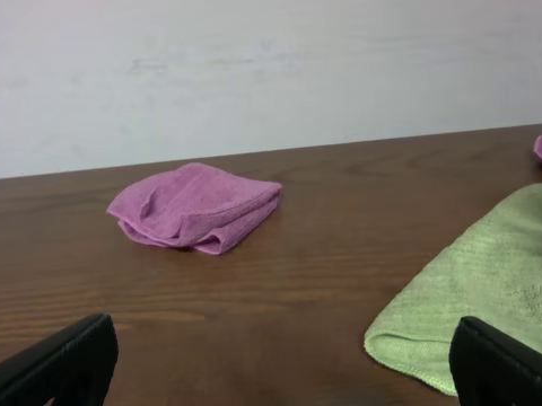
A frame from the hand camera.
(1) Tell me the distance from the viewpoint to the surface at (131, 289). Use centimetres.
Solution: Maybe 36.3 centimetres.
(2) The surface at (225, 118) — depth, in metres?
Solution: The surface at (225, 118) sits about 0.626 metres away.
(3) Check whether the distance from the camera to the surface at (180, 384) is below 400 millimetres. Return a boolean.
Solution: True
